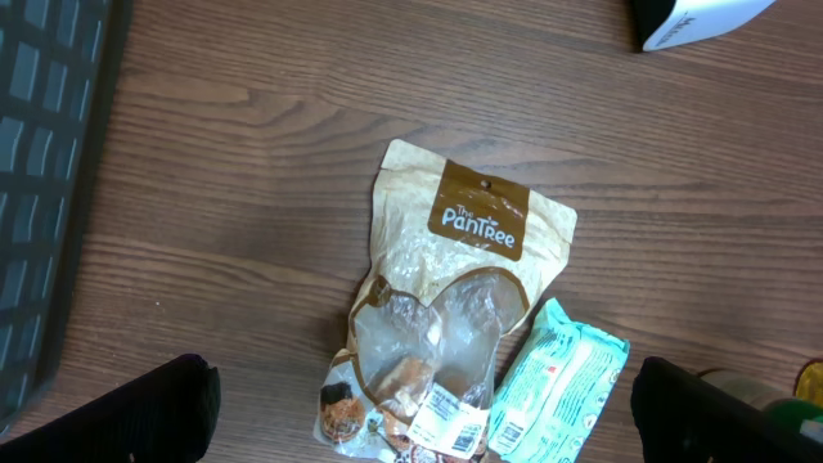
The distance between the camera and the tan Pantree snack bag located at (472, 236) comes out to 285mm.
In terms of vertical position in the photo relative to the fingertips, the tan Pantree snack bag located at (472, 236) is further up.
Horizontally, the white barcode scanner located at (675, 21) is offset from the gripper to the right.
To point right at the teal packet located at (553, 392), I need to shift 102mm right and 166mm down.
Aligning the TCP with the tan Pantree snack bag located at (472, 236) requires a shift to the right.
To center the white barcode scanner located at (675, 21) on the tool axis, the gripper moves 182mm right and 78mm up.
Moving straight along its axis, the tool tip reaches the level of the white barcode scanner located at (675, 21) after 252mm.
